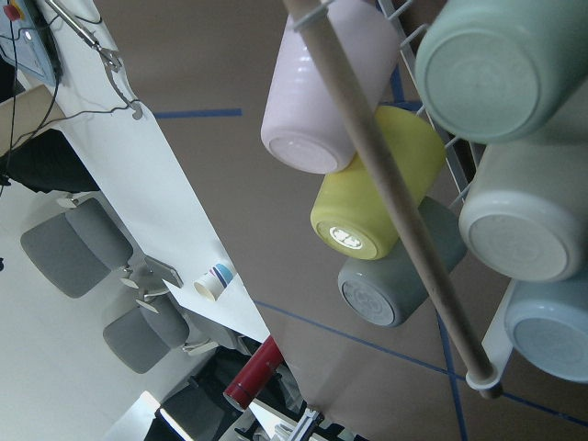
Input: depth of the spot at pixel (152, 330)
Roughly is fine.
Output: 268 centimetres
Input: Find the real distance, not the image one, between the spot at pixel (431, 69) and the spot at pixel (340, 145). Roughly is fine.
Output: 8 centimetres
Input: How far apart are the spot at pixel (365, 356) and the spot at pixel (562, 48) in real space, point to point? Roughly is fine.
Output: 64 centimetres
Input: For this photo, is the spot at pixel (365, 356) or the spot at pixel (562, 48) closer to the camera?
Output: The spot at pixel (562, 48)
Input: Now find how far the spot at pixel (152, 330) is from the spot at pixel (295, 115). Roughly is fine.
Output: 270 centimetres
